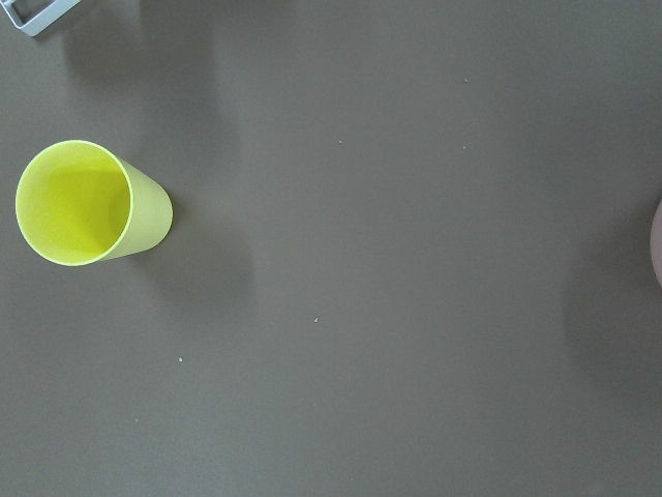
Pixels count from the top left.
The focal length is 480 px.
The point at (167, 274) appears at a camera distance of 14.4 in.
In camera coordinates, the point at (633, 391) has a depth of 13.2 in.
Looking through the camera, the point at (525, 326) is about 13.5 in away.
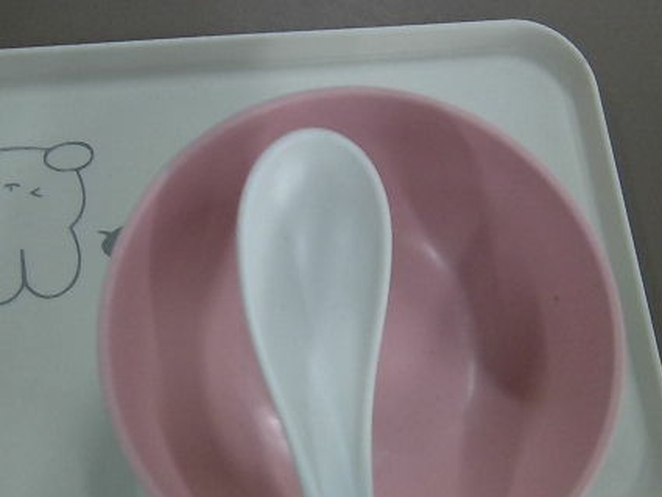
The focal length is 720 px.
The point at (331, 155) appears at a camera distance of 6.7 in.
In camera coordinates, the point at (454, 169) has a depth of 8.9 in.
Looking through the camera, the point at (472, 52) is about 12.7 in away.
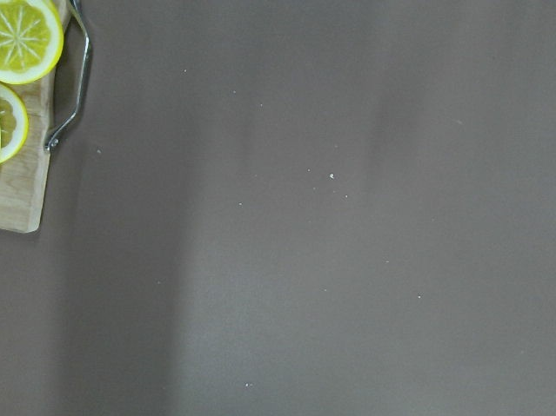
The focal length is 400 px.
The point at (258, 175) appears at a camera distance of 12.2 in.
In camera coordinates, the point at (64, 56) has a depth of 11.4 in.
Looking through the camera, the point at (94, 314) is about 12.4 in away.
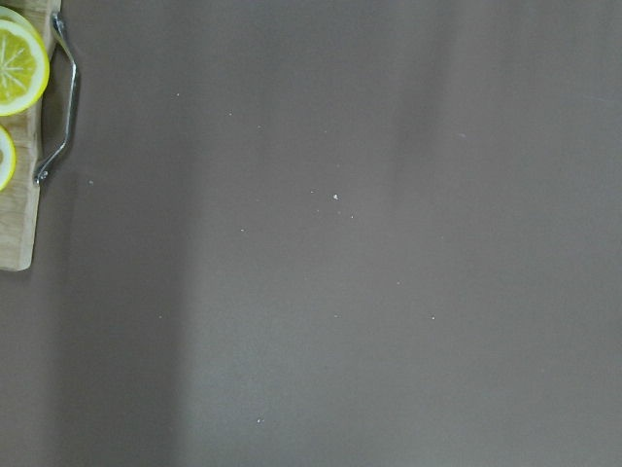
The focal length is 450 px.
The point at (619, 333) appears at a camera distance of 14.7 in.
In camera coordinates, the point at (159, 77) has a depth of 12.6 in.
Looking through the camera, the point at (234, 290) is about 13.3 in away.
